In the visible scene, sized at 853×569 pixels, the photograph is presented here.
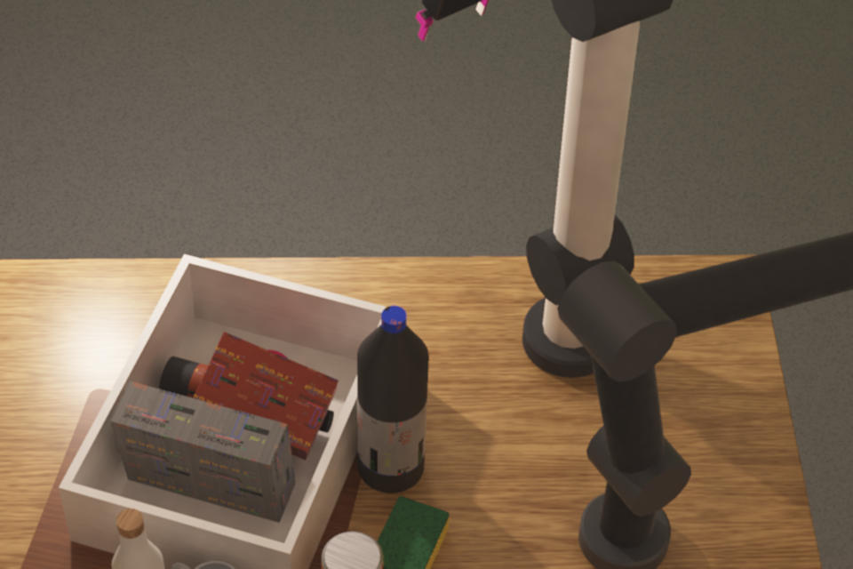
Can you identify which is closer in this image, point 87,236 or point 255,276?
point 255,276

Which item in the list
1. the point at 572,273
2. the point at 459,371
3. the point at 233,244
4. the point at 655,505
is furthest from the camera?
the point at 233,244

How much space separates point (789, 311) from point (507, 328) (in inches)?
39.83

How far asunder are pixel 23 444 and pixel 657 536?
839 millimetres

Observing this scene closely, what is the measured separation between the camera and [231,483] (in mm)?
2278

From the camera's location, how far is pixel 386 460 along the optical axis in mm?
2312

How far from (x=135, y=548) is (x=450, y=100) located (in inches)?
72.35

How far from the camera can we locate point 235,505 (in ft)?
7.636

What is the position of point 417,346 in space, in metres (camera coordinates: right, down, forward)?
(-0.011, 0.075, 2.195)

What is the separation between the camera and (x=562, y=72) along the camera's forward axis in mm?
3804

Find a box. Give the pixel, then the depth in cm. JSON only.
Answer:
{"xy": [204, 451], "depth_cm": 222.8}

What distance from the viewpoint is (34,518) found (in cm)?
233.0

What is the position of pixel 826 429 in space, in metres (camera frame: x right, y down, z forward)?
(0.709, 0.257, 3.219)

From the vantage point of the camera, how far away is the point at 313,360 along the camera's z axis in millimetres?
2502

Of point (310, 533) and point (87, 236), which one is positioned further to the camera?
point (87, 236)

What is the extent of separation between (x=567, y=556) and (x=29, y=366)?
78.0 centimetres

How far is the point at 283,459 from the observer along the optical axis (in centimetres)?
225.9

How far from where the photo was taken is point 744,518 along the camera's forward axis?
2.358 m
